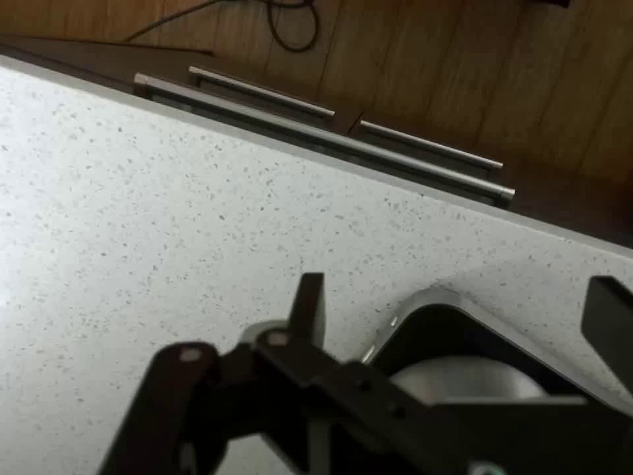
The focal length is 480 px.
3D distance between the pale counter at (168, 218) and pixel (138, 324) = 9.8 centimeters
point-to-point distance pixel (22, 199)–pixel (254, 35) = 92.9 centimeters
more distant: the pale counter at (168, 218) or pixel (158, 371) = the pale counter at (168, 218)
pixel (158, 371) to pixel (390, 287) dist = 27.5 centimeters
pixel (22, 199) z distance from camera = 38.4 centimeters
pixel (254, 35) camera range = 118.8 centimeters
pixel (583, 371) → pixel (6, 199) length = 46.1 centimeters
